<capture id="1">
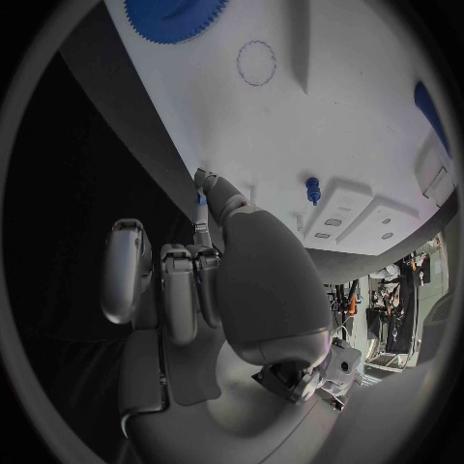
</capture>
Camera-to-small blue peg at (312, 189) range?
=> 107 millimetres from the camera.
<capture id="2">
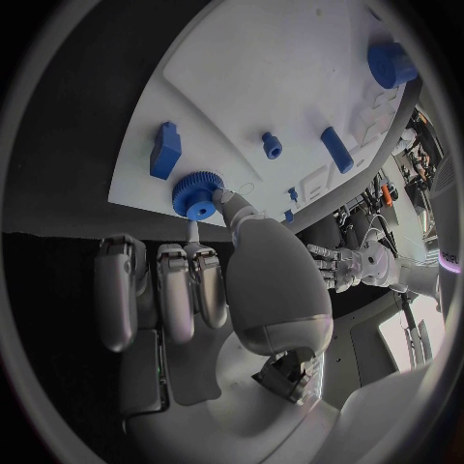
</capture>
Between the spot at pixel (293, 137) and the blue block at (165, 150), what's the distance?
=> Straight line: 101 millimetres.
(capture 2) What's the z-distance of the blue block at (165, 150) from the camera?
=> Looks like 62 millimetres.
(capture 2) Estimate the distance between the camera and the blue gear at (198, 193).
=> I'd estimate 124 millimetres.
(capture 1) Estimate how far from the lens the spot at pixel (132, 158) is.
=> 139 millimetres from the camera.
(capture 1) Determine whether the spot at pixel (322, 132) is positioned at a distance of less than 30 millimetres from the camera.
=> no
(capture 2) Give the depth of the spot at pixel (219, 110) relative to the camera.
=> I'd estimate 63 millimetres.
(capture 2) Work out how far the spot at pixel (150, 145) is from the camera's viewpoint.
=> Its depth is about 77 millimetres.
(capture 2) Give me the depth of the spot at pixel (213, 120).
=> Looks like 68 millimetres.
